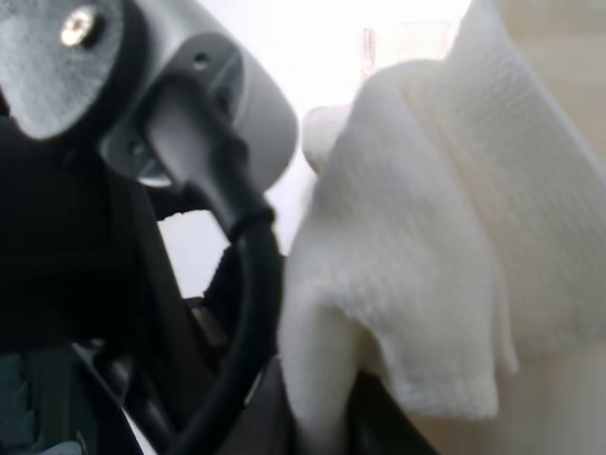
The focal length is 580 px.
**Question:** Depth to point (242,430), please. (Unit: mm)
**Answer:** about 88 mm

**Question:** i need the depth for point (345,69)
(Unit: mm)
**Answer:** about 222 mm

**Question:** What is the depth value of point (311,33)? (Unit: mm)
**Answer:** about 239 mm

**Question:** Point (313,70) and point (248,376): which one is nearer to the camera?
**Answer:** point (248,376)

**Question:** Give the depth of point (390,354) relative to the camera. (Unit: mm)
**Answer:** about 92 mm

